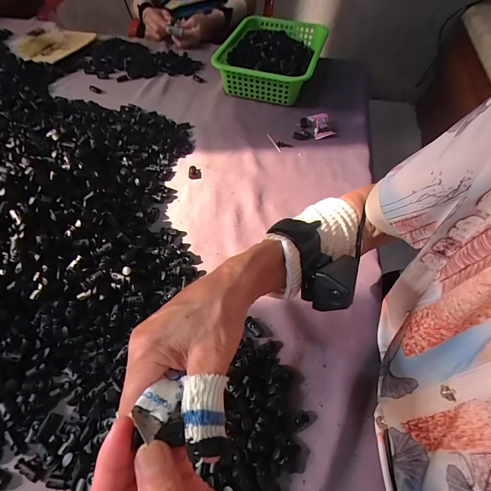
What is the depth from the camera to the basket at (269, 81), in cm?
74.3
